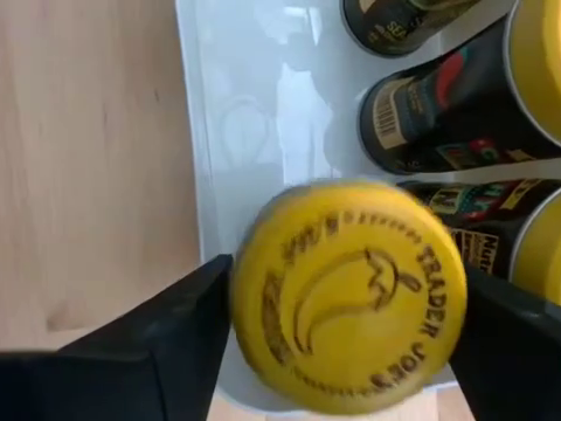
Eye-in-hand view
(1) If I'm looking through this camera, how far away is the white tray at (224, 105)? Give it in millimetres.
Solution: 178 millimetres
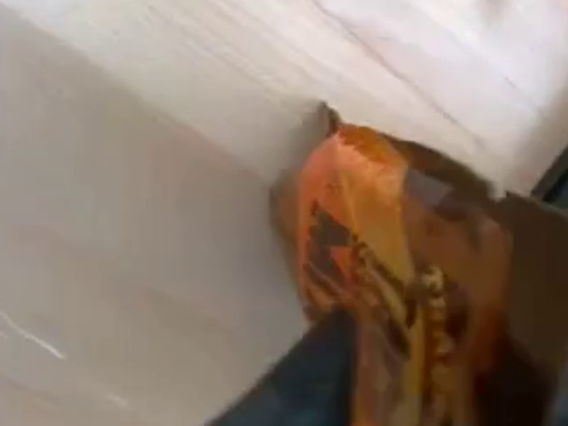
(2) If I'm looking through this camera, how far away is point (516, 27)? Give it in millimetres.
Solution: 164 millimetres
